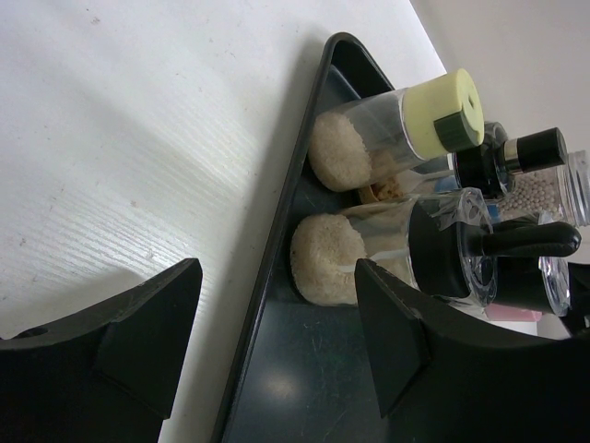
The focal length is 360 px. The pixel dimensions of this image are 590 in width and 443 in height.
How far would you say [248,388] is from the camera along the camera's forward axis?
20.0 cm

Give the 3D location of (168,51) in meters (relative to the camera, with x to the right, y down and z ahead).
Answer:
(-0.065, -0.094, 0.192)

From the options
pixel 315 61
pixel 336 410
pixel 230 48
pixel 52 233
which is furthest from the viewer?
pixel 315 61

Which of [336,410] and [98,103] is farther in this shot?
[336,410]

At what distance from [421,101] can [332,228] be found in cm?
9.2

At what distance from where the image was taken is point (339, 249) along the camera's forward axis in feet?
0.732

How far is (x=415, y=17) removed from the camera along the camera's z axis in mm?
464

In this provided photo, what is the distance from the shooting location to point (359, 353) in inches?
11.11

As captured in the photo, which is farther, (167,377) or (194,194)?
(194,194)

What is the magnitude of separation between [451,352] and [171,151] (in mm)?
164

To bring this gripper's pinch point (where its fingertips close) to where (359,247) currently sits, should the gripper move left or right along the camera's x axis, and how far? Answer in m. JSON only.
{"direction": "right", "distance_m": 0.047}

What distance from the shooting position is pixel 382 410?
110 millimetres

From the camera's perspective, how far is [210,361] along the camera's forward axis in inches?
7.34

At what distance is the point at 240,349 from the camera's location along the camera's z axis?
181 millimetres

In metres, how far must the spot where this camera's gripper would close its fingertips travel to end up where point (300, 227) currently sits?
0.090

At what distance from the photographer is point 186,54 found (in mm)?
201

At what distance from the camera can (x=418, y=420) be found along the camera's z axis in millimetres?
77

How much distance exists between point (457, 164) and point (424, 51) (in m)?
0.303

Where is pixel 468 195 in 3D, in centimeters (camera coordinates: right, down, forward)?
(9.1, -1.6, 18.0)

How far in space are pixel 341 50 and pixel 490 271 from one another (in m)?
0.206

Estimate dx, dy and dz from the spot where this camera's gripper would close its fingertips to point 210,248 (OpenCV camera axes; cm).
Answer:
(-3.7, -0.5, 4.6)

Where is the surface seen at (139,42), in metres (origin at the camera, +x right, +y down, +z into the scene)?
(-0.076, -0.093, 0.181)

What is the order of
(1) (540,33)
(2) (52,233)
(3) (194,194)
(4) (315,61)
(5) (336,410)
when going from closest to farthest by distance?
1. (2) (52,233)
2. (3) (194,194)
3. (5) (336,410)
4. (4) (315,61)
5. (1) (540,33)

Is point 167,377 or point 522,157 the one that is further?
point 522,157

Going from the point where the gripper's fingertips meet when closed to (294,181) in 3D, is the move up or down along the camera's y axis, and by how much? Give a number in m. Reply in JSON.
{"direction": "up", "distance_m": 0.044}

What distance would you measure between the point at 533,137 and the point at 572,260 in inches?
30.65

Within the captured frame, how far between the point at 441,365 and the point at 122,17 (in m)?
0.202
